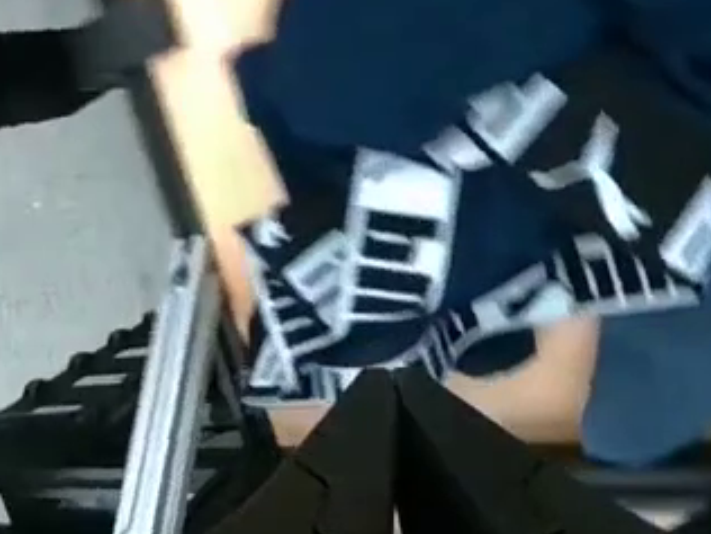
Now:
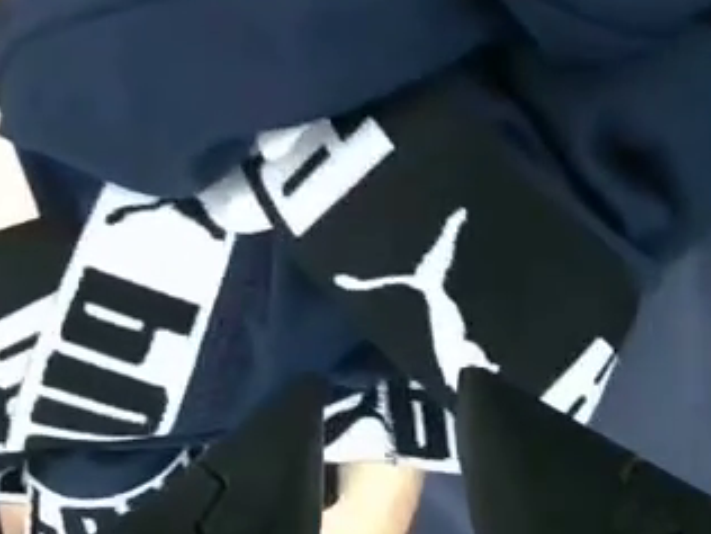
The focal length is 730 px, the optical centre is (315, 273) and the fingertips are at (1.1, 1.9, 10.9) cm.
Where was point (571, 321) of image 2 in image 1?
[686, 177]
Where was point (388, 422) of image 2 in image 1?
[567, 285]
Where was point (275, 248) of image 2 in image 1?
[494, 174]
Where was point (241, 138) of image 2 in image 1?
[447, 101]
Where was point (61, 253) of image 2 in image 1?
[337, 206]
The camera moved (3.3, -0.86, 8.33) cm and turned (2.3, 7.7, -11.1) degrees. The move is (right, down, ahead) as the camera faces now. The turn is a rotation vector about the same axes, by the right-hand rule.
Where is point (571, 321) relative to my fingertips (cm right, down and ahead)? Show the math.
Same point in image 1: (686, 177)
Lens distortion: small
With the camera's turn undone = (686, 177) rotated by (-2.3, -7.7, 11.1) degrees = (577, 271)
Disparity in y = 271 - 321 = -50 px
Pixels from centre = 271 - 273 = -2 px
Depth = (focal length * move down - pixels from centre * move ahead) / disparity = (730 * (-0.86) - (-2) * 8.33) / (-50) = (-627.8 - (-16.66)) / (-50) = -611.14 / (-50) = 12.2 cm
Right of the camera = (x - centre x) * depth / focal length = (571 - 315) * 12.2 / 730 = 4.3 cm
Down from the camera = (y - centre y) * depth / focal length = (321 - 273) * 12.2 / 730 = 0.8 cm
From the fingertips = (right, down, depth) - fingertips = (4.3, 0.8, 12.2) - (1.1, 1.9, 10.9) = (3.2, -1.1, 1.3) cm
If I closed now, would that point be between the fingertips? no
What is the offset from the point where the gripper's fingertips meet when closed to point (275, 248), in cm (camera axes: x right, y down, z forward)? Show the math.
Same point in image 1: (494, 174)
Lens distortion: small
With the camera's turn undone = (494, 174) rotated by (-2.3, -7.7, 11.1) degrees = (405, 232)
Disparity in x = 405 - 275 = 130 px
Pixels from centre = 405 - 315 = 90 px
Depth = (focal length * move right - pixels from centre * move ahead) / disparity = (730 * 3.3 - 90 * 8.33) / 130 = (2409 - 749.7) / 130 = 1659.3 / 130 = 12.8 cm
Right of the camera = (x - centre x) * depth / focal length = (275 - 315) * 12.8 / 730 = -0.7 cm
Down from the camera = (y - centre y) * depth / focal length = (248 - 273) * 12.8 / 730 = -0.4 cm
From the fingertips = (right, down, depth) - fingertips = (-0.7, -0.4, 12.8) - (1.1, 1.9, 10.9) = (-1.8, -2.3, 1.9) cm
If I closed now, would that point be between the fingertips? no
